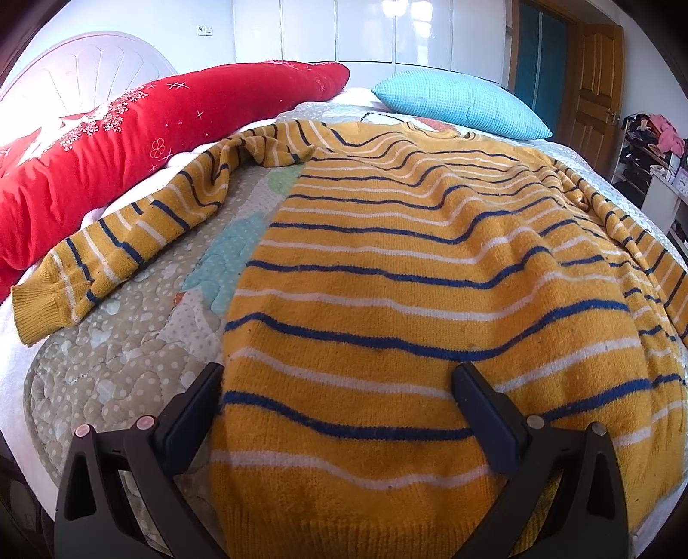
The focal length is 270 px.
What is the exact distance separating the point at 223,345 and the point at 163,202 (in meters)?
0.129

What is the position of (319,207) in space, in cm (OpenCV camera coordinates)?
(-1.5, -5.9, 18.7)

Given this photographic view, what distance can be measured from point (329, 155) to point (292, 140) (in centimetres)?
7.9

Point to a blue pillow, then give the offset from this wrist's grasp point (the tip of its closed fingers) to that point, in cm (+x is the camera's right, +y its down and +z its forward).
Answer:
(456,103), offset (24.8, -42.9, 29.2)

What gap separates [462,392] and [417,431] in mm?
23

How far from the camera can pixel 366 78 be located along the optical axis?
59.68 inches

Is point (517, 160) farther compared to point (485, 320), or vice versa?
point (517, 160)

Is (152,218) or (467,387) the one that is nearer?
(467,387)

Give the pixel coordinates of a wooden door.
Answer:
(597,82)

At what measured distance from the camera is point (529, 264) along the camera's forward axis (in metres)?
0.110

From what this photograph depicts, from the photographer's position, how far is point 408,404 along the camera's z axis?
8.8 centimetres

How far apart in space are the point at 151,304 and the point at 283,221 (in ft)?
0.340

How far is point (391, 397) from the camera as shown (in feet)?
0.297

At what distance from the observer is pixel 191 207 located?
18.2 centimetres

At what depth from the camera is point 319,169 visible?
0.780ft

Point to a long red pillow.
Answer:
(129, 128)

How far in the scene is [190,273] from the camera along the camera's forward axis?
5.82 inches

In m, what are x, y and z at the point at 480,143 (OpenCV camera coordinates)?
(0.204, -0.210, 0.302)

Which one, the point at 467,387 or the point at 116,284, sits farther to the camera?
the point at 116,284

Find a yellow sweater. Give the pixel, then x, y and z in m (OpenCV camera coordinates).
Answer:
(421, 301), at (0.039, 0.007, 0.122)

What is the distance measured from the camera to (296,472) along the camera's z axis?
0.062m
